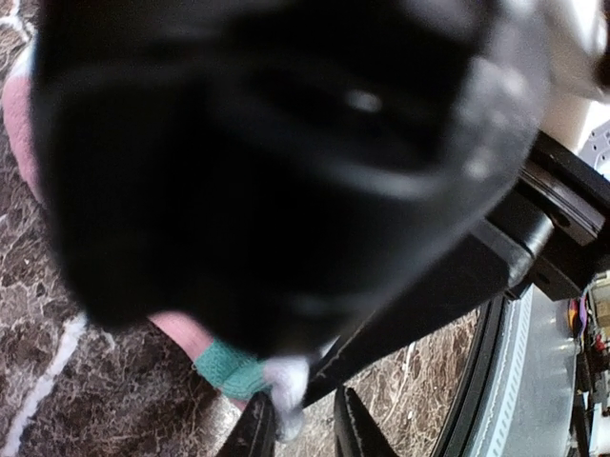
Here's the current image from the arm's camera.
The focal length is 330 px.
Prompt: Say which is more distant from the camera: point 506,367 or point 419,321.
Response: point 506,367

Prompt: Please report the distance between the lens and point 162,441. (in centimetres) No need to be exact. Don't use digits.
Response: ten centimetres

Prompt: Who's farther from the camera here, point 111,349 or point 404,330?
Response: point 111,349

